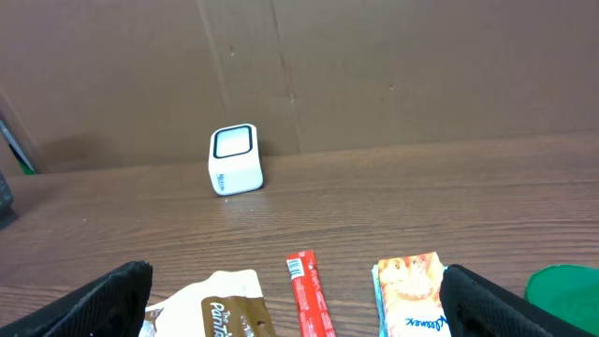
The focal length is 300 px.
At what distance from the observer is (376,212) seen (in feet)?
1.368

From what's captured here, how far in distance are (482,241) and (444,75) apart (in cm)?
31.0

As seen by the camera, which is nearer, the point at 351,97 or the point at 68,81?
the point at 351,97

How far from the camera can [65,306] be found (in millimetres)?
65

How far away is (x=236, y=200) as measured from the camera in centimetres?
51.4

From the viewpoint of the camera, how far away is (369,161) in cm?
55.9

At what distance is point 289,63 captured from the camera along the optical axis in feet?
1.875

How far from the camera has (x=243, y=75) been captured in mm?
602

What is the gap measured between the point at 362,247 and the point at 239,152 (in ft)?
0.903

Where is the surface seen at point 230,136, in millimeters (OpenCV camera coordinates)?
(-123, -57, 568)

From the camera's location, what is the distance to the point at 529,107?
1.689 feet

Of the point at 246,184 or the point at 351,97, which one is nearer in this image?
the point at 246,184

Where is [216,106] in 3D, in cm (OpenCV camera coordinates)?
(-17.1, -13.0, 64.7)

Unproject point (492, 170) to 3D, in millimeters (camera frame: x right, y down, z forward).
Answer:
(296, 6, 455)

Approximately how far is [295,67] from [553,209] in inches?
17.52

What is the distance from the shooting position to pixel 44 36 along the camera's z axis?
66.3cm

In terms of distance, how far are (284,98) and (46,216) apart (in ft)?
1.723

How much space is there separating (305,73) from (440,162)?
0.288 meters

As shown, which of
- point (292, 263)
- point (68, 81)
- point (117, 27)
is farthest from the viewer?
point (68, 81)

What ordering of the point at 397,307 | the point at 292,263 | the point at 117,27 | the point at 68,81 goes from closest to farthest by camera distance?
the point at 397,307 < the point at 292,263 < the point at 117,27 < the point at 68,81

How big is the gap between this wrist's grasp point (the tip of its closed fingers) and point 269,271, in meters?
0.274

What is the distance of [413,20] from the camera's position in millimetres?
494

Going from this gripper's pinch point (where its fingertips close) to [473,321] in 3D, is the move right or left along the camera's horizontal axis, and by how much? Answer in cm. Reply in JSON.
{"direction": "right", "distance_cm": 4.6}

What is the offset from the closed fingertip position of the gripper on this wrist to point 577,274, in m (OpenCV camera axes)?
(0.174, 0.032, 0.091)

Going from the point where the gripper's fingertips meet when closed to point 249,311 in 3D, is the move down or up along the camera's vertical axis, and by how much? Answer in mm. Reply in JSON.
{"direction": "down", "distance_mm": 106}

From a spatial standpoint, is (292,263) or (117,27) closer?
(292,263)

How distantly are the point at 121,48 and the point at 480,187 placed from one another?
2.361ft
